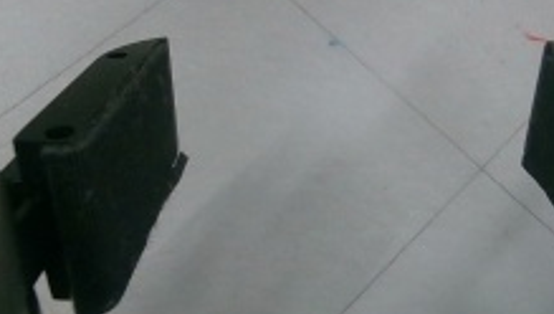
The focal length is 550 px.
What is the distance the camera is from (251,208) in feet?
0.428

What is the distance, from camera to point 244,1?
0.151 m

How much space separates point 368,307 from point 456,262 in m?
0.023

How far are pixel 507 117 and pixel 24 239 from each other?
0.363ft

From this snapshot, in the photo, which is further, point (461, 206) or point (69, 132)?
point (461, 206)

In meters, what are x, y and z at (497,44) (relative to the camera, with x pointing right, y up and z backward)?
(0.059, 0.030, -0.142)

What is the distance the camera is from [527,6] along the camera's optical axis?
146 millimetres

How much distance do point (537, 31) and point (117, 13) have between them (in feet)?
0.377

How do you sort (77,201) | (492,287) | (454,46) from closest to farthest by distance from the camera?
1. (77,201)
2. (492,287)
3. (454,46)

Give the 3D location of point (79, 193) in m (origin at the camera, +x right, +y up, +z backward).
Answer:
(-0.027, -0.005, -0.077)

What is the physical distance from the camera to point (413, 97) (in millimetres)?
138

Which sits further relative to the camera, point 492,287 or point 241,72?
point 241,72

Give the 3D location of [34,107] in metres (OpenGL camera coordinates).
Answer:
(-0.061, 0.013, -0.143)

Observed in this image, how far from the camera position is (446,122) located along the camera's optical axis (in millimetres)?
135

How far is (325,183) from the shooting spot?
13.2 cm

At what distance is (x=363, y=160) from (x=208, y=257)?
43 mm

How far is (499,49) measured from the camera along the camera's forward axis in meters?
0.142

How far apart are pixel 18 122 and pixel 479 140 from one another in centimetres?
11.5

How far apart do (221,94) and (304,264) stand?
4.8 centimetres

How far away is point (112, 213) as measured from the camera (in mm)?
85

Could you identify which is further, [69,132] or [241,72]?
[241,72]

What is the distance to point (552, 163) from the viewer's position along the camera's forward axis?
0.309 feet

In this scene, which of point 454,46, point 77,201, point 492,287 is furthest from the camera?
point 454,46
